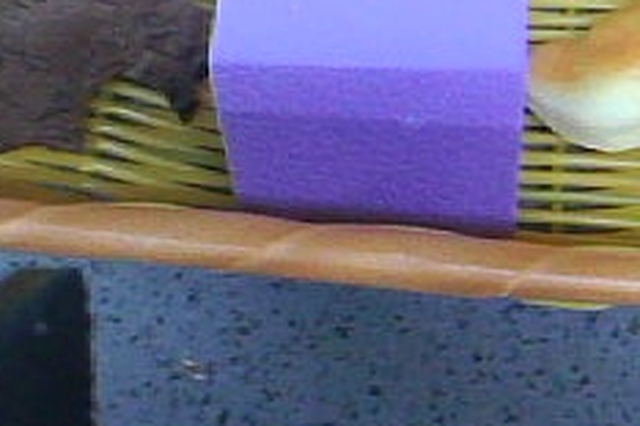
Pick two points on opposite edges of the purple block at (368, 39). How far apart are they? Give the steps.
True size ≈ 5.9 cm
Edge pixels: (215, 33), (525, 47)
Size in pixels = √((525 - 215)² + (47 - 33)²) = 310 px
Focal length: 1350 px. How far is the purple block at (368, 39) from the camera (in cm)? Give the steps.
Depth = focal length · true size / size in pixels = 1350 · 5.9 / 310 = 25.7 cm
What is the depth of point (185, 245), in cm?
22.6
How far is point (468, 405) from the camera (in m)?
0.29
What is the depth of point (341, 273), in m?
0.23
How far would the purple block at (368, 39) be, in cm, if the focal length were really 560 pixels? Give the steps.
Depth = focal length · true size / size in pixels = 560 · 5.9 / 310 = 10.7 cm
